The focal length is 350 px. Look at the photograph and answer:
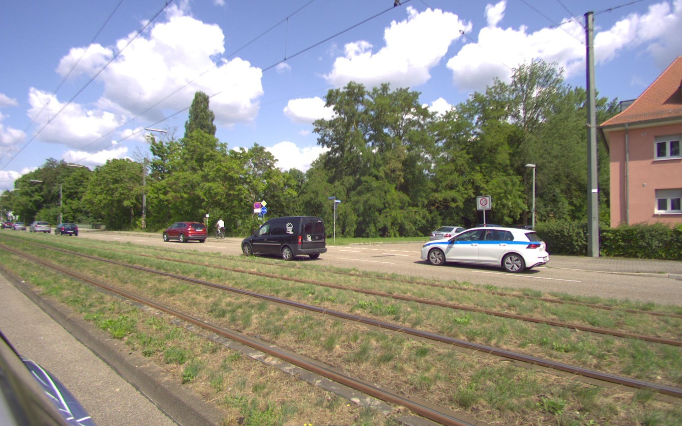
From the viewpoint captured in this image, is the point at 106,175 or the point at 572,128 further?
the point at 106,175

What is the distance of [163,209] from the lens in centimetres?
5393

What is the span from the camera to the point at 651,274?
448 inches

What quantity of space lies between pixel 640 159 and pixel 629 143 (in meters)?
1.08

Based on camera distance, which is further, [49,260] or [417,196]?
[417,196]

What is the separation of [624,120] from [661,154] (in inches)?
101

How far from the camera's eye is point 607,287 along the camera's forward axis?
8.25 metres

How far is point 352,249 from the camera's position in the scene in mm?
20844

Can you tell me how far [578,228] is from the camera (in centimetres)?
1591

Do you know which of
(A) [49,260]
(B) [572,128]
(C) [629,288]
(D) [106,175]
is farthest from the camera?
(D) [106,175]

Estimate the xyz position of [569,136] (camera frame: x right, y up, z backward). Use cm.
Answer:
(3005, 936, -4554)

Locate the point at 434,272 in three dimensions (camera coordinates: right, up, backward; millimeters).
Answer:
(2948, -1775, -10611)

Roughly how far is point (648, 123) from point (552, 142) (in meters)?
22.7

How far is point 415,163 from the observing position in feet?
129

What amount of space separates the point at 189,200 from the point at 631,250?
40.3 metres

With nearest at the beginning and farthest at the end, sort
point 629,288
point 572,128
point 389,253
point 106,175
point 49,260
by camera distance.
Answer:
point 629,288 < point 49,260 < point 389,253 < point 572,128 < point 106,175

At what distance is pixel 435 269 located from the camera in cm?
1143

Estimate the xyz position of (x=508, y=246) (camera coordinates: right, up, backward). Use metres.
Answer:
(5.56, -1.07, -11.43)

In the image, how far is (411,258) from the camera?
15.4 metres

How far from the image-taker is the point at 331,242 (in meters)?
13.6

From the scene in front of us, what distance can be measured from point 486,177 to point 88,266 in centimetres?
4137

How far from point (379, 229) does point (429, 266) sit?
27.5m

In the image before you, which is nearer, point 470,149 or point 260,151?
point 260,151
